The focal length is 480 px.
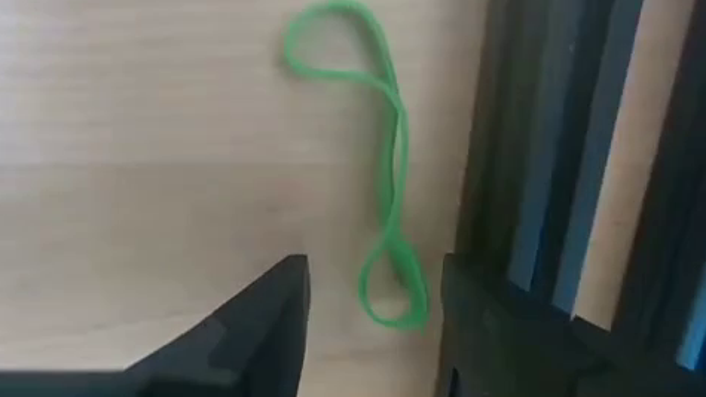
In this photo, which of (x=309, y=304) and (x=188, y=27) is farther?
(x=309, y=304)

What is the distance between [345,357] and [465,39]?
0.076 metres

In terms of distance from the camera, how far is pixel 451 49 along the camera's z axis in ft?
0.332

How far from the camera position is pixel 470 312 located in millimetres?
91

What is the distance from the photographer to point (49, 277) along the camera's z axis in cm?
8.9

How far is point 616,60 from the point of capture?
0.100 meters

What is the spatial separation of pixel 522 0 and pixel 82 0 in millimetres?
81

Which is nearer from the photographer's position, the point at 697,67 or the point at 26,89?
the point at 26,89

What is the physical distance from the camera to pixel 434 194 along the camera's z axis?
109 millimetres

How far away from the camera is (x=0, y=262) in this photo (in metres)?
0.085

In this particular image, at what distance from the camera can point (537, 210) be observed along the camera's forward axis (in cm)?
10.3

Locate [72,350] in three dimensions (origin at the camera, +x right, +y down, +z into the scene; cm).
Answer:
(-5.7, 3.1, 9.4)

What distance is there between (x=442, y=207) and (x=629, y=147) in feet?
0.166

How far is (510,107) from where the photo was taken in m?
0.101

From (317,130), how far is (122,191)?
3.9cm

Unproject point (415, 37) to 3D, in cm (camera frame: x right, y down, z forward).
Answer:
(1.2, -3.2, 9.8)

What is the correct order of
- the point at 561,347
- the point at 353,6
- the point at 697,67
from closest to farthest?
the point at 561,347
the point at 353,6
the point at 697,67
